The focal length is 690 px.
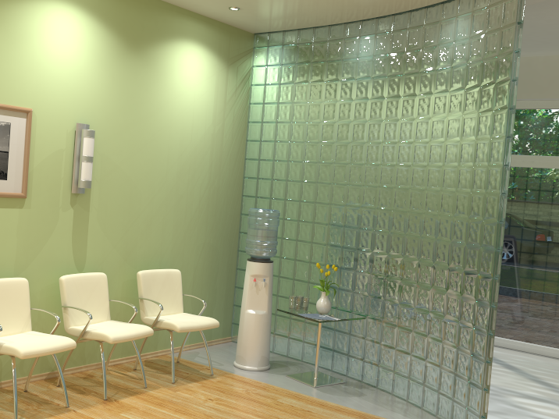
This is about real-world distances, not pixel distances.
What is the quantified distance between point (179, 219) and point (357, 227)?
1.74 metres

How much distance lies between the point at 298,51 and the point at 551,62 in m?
3.13

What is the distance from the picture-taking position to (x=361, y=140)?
6481mm

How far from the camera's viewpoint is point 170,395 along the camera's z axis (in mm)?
5487

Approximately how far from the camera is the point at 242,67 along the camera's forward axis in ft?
24.1

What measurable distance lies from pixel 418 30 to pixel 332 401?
3.22 metres

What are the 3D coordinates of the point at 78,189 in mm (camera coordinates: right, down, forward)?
(-1671, -162, 5728)

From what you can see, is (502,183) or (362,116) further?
(362,116)

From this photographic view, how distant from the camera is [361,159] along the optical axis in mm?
6482

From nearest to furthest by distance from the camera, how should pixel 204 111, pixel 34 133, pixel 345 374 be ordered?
pixel 34 133 < pixel 345 374 < pixel 204 111

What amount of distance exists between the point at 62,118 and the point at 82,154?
1.09ft

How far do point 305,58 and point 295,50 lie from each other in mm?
171

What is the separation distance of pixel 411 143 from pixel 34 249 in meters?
3.25

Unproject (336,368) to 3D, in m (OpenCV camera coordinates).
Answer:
(0.55, 1.52, 6.61)

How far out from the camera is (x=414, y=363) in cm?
580

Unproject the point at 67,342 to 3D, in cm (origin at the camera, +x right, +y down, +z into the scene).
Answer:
(-152, 95, 495)

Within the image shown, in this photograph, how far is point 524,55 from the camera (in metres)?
8.18

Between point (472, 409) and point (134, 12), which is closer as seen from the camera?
point (472, 409)

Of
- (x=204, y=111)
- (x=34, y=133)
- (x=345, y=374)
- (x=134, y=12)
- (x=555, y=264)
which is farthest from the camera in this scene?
(x=555, y=264)

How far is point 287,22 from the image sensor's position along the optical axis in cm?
682

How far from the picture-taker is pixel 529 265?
27.3 feet

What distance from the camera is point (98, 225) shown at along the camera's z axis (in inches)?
235

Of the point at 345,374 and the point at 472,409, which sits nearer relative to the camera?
the point at 472,409
